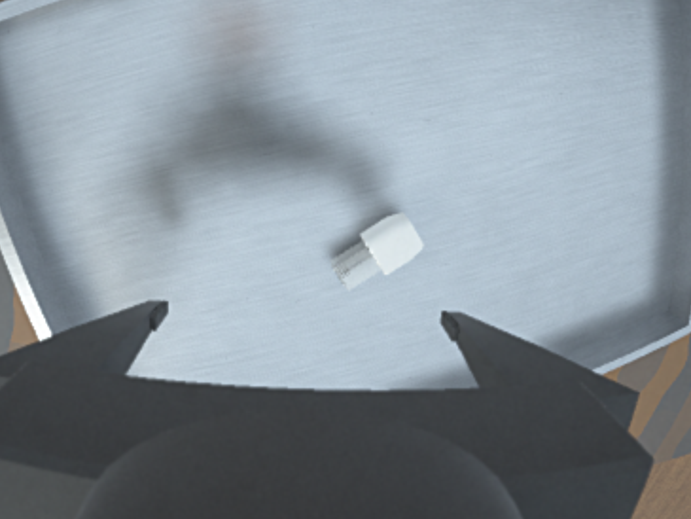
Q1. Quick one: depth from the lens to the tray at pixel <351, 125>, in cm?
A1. 18.3 cm.

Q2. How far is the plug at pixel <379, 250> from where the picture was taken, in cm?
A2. 19.1 cm.

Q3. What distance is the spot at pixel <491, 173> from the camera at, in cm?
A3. 20.2 cm.

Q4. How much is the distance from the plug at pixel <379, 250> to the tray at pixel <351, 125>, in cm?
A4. 4.7 cm.

